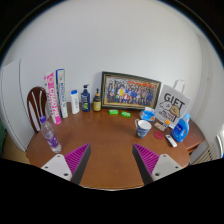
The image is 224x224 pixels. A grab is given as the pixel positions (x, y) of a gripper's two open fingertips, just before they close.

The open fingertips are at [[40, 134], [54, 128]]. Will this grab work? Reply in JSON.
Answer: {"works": false, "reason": "misses"}

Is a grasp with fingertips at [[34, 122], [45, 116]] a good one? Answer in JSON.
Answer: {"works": false, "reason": "misses"}

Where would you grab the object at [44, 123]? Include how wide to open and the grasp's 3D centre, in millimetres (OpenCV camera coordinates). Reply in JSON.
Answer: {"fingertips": [[38, 127], [51, 121]], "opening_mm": 75, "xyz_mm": [-295, 56, 289]}

